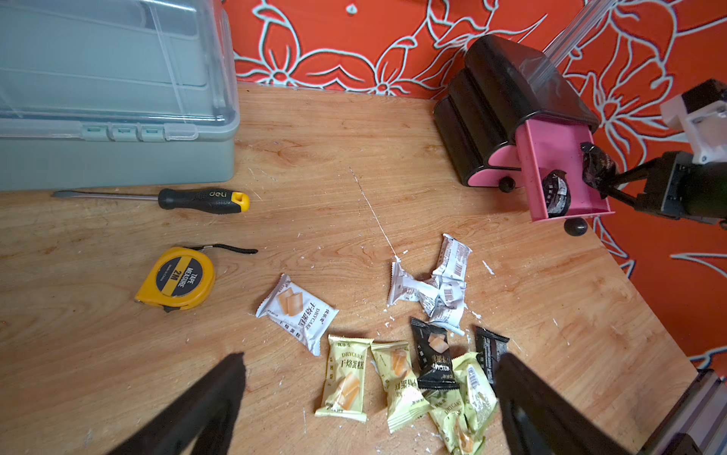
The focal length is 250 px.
What's the grasp width for the black packet at [435, 362]?
(a) 3.9 centimetres
(b) 1.8 centimetres
=> (a)
Give me the depth of the yellow tape measure.
(a) 7.3 centimetres
(b) 11.2 centimetres
(c) 26.5 centimetres
(d) 17.2 centimetres
=> (c)
